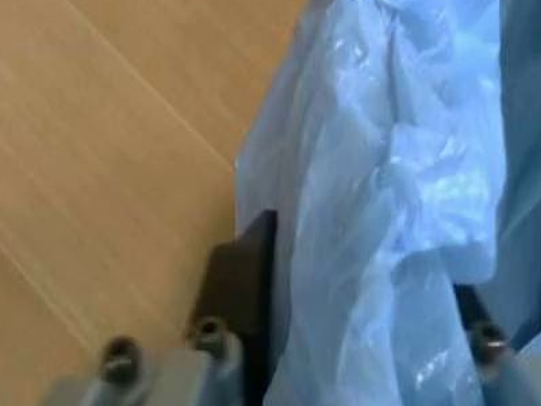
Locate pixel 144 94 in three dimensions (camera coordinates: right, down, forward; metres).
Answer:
(-0.102, -0.065, 0.366)

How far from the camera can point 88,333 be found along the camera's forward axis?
0.317 m

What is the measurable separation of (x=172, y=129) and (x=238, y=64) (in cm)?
6.9

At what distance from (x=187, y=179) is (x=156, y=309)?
0.079m

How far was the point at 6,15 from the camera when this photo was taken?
38.1 cm

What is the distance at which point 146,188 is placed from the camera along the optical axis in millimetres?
346

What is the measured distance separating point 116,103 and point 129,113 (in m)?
0.012

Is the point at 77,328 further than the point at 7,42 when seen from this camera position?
No

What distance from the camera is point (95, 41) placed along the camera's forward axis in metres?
0.377

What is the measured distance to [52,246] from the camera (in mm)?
333

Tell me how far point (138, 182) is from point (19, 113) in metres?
0.106

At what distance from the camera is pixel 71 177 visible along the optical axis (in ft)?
1.139

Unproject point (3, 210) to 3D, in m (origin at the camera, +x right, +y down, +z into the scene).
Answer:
(-0.201, 0.005, 0.340)

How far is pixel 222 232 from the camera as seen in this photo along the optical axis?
1.110ft

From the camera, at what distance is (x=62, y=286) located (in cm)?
32.6

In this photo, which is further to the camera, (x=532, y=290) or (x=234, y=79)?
(x=234, y=79)

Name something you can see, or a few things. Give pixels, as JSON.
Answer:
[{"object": "crinkled light blue bag", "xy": [402, 255]}]

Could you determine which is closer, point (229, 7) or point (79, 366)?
point (79, 366)
